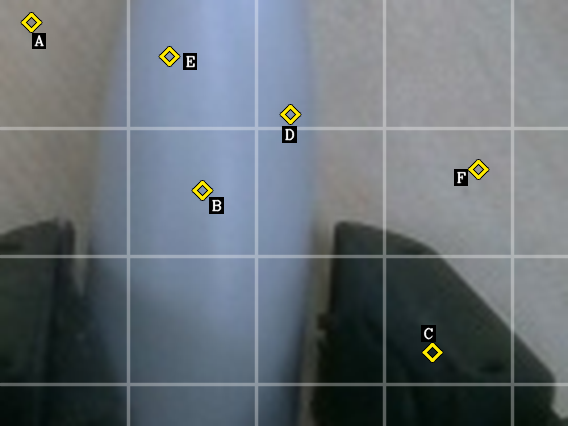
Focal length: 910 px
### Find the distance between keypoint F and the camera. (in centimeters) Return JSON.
{"answer_cm": 12.2}

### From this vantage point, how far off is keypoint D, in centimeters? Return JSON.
{"answer_cm": 8.8}

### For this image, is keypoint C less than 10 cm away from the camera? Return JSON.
{"answer": true}

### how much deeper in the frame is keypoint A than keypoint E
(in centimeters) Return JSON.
{"answer_cm": 2.7}

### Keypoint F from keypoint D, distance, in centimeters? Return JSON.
{"answer_cm": 4.2}

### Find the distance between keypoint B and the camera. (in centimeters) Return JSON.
{"answer_cm": 8.4}

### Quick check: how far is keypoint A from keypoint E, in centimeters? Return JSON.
{"answer_cm": 3.6}

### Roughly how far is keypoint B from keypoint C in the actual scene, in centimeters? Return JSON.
{"answer_cm": 2.5}

